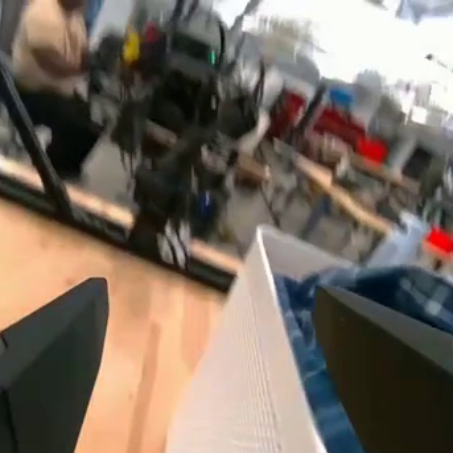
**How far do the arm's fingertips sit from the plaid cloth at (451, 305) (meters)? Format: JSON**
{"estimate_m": 0.167}

